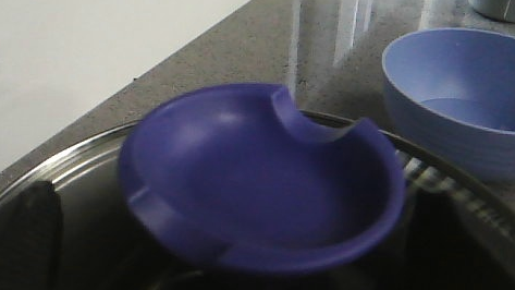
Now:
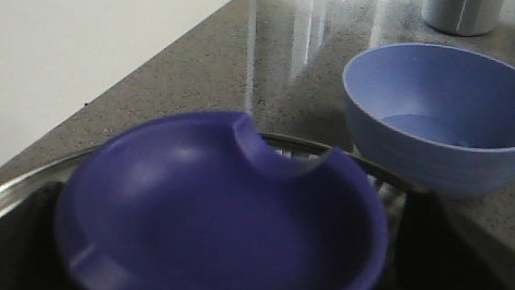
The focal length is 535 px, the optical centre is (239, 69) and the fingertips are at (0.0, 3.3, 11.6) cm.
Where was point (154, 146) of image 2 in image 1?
[200, 111]
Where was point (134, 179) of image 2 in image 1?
[183, 137]
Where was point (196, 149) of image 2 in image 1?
[238, 116]
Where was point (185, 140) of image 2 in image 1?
[229, 107]
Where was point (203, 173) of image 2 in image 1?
[244, 136]
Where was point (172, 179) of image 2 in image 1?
[216, 139]
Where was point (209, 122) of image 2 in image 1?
[250, 93]
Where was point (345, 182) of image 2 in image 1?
[369, 149]
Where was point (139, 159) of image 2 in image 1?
[188, 121]
